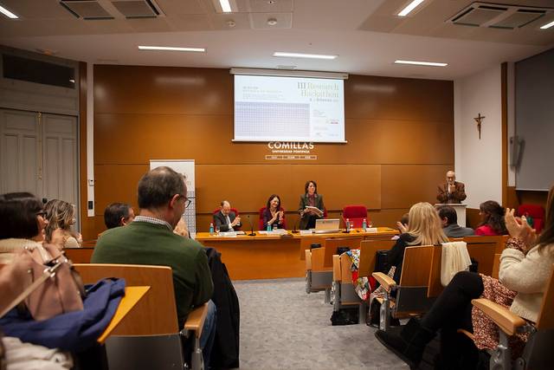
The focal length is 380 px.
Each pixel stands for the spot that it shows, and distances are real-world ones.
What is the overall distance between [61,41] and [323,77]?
451cm

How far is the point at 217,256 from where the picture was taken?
8.00 ft

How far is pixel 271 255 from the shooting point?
5.32 metres

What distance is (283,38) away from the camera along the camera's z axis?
5.68m

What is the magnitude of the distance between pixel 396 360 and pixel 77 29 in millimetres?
5568

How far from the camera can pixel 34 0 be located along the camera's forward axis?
4.32 m

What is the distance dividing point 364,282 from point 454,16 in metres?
3.78

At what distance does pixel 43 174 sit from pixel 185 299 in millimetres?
5871

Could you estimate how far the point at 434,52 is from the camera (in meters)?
6.37

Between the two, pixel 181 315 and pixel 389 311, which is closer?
pixel 181 315

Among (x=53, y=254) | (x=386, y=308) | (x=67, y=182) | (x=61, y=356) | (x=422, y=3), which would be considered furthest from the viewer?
(x=67, y=182)

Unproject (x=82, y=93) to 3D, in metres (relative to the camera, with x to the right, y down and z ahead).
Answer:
(-3.46, -1.63, 6.69)

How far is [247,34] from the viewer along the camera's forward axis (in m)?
5.49

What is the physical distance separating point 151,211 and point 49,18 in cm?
440

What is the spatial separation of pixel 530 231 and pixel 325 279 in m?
2.60

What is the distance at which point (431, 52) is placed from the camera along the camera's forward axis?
20.9ft

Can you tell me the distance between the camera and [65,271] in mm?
1039

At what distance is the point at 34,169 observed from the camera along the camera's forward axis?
6.24 m

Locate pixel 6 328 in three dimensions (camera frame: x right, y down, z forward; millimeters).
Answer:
(-673, 357, 935)

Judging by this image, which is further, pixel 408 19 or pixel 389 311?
pixel 408 19

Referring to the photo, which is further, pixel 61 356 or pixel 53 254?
pixel 53 254

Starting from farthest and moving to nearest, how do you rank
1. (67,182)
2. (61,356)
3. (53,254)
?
(67,182) > (53,254) > (61,356)

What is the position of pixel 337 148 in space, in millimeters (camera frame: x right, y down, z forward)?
(1217, -736, 7602)
